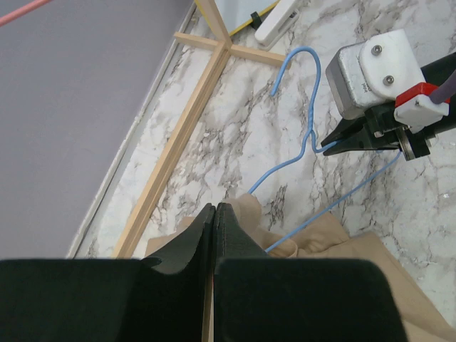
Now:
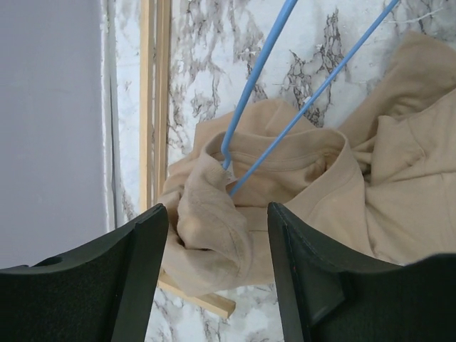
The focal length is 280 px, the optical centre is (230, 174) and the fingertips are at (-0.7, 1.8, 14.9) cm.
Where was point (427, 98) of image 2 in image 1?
[325, 245]
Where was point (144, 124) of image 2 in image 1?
[144, 198]
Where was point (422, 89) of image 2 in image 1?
[324, 240]
